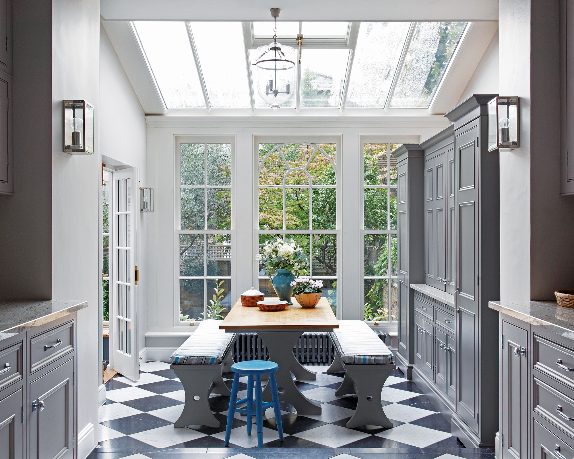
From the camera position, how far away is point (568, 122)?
2531 millimetres

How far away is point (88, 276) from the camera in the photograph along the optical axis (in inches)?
121

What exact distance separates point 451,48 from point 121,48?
3.17 m

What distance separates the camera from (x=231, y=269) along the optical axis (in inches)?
214

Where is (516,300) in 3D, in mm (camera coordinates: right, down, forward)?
(1327, 412, 2730)

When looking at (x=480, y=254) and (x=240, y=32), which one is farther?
(x=240, y=32)

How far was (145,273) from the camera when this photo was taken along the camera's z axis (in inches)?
209

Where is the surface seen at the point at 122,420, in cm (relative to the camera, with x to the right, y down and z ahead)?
(-129, 150, 370)

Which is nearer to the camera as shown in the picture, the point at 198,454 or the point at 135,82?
the point at 198,454

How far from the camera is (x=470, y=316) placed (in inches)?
127

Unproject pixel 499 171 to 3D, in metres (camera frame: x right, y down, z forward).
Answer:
(1.36, -0.37, 3.02)

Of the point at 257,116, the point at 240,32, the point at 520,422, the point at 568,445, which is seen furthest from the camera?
the point at 257,116

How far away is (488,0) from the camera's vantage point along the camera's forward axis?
350 cm

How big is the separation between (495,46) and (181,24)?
9.51 feet

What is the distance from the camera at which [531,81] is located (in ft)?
8.57

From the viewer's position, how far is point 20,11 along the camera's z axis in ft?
8.42

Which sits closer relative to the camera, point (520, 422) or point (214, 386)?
point (520, 422)

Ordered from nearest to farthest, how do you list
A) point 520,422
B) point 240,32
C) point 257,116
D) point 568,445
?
point 568,445, point 520,422, point 240,32, point 257,116

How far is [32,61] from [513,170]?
2.80 meters

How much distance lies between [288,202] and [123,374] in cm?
255

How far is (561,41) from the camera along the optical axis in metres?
2.60

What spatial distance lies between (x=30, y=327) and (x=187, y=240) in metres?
3.47

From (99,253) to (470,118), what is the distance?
3.12 metres
